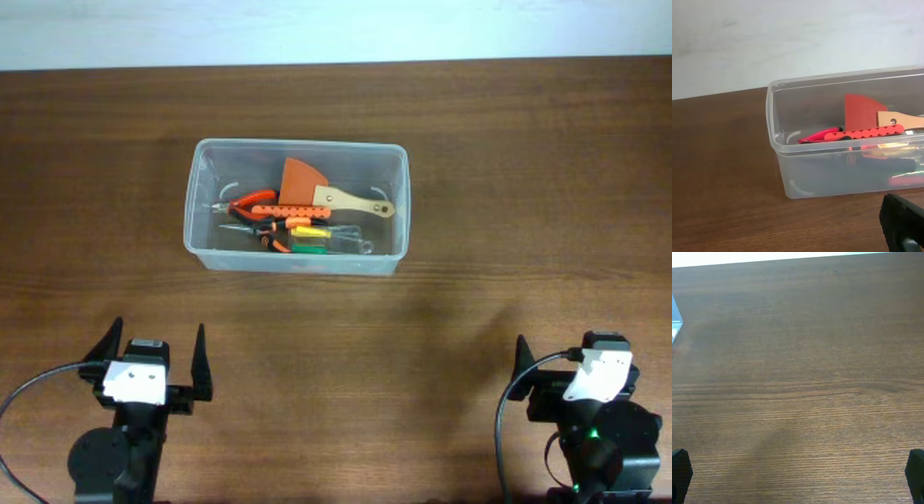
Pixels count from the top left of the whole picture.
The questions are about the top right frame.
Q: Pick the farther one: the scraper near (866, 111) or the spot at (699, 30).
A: the spot at (699, 30)
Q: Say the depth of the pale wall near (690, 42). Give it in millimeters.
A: 523 millimeters
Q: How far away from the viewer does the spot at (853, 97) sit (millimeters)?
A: 400 millimeters
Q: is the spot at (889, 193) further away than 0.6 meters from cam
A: no
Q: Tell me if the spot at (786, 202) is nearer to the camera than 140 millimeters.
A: no
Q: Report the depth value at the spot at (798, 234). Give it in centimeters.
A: 26.1 centimeters
